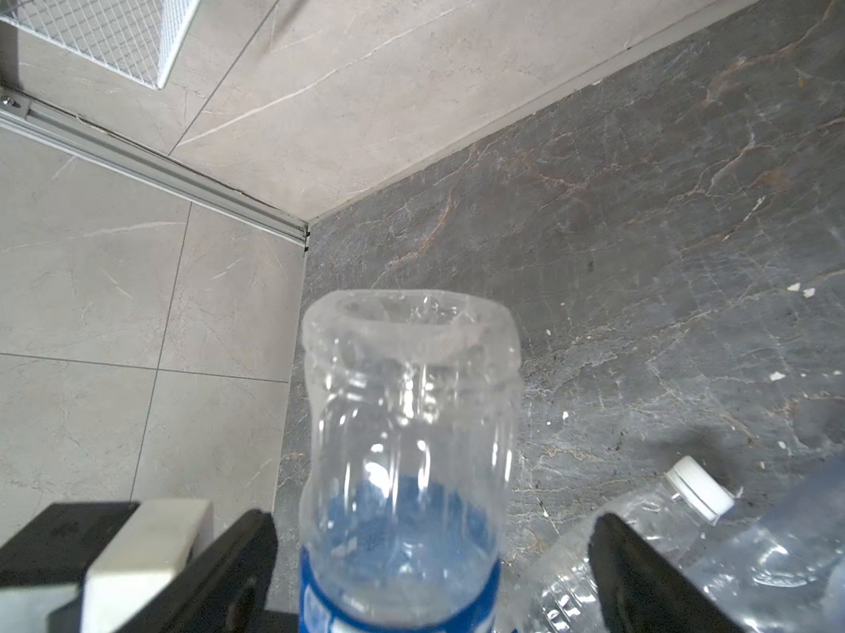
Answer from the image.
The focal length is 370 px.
If the photo is trimmed a little at a time from the bottom, which of the bottle at (551, 611) or the white cap at (694, 483) gets cut off first?
the bottle
Does moving the bottle at (551, 611) a short way to the right in the image take it farther from the white cap at (694, 483)?
no
If you walked around to the far side and faced the camera, would the bottle at (551, 611) be on your left or right relative to the white cap at (694, 483)?
right
